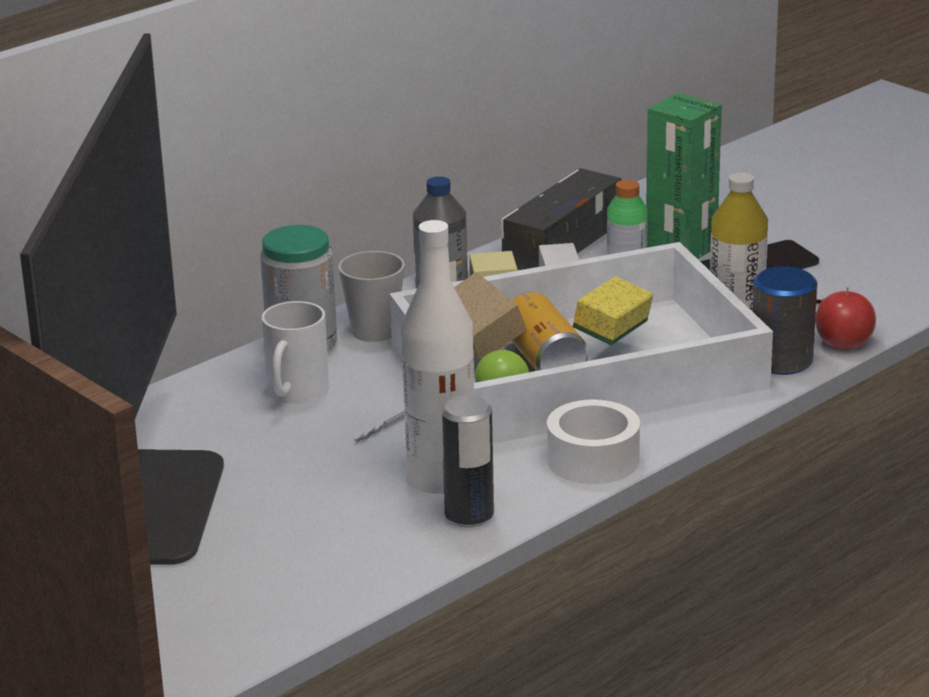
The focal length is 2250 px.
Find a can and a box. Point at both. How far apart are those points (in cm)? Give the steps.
Can: at (787, 315), depth ≈ 261.3 cm
Box: at (560, 217), depth ≈ 290.1 cm
Offset in the image plane ≈ 28.4 cm
Depth offset = 290.1 - 261.3 = 28.8 cm
Total distance = √(offset in the image plane² + depth offset²) = √(28.4² + 28.8²) = 40.4 cm
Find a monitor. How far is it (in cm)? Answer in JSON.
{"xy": [120, 291], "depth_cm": 233.1}
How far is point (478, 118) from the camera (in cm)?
322.5
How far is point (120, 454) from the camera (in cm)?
191.5
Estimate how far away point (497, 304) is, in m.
2.633
